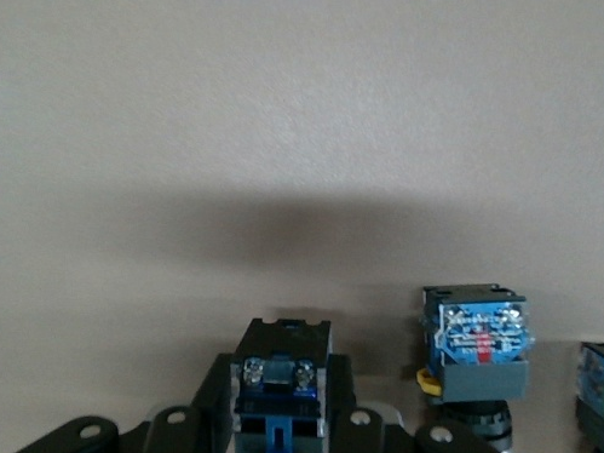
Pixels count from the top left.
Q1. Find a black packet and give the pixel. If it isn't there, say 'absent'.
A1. absent

